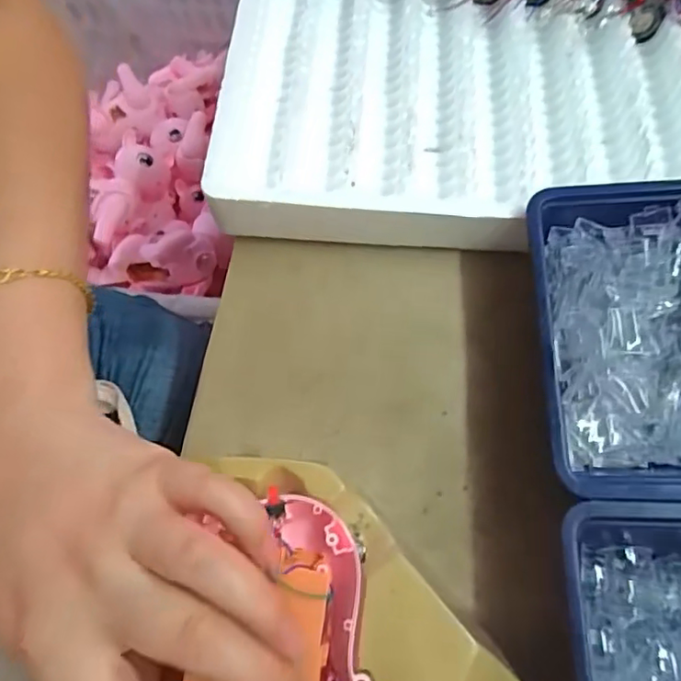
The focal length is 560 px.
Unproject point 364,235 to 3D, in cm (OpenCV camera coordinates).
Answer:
(1.4, -5.9, 30.6)

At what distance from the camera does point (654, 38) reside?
13.42 inches

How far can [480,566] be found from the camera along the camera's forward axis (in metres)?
0.267

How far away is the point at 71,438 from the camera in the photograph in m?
0.205

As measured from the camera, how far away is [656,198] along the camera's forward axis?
0.831ft

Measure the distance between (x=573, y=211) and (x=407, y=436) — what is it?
0.139 metres

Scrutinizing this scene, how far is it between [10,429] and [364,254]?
0.190m

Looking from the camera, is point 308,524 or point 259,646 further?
point 308,524

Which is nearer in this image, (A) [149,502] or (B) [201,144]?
(A) [149,502]

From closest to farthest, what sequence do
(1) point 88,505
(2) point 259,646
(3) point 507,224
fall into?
(2) point 259,646, (1) point 88,505, (3) point 507,224

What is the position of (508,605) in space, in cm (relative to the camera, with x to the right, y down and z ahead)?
(7.7, 11.9, 26.0)

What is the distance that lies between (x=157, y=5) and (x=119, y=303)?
802 millimetres

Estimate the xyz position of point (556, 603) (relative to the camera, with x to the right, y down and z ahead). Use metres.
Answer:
(0.099, 0.118, 0.260)

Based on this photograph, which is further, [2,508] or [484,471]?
[484,471]

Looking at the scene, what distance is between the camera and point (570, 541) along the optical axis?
0.704ft

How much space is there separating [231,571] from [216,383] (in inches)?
5.75

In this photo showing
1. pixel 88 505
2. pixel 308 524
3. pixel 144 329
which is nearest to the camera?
pixel 88 505

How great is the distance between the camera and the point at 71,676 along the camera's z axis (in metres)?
0.177

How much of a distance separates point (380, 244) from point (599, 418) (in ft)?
0.473

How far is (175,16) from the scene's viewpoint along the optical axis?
98.3 cm

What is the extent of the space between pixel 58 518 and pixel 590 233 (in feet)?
0.824

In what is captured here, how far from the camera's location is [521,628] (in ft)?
0.840

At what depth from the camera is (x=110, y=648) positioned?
0.590 feet
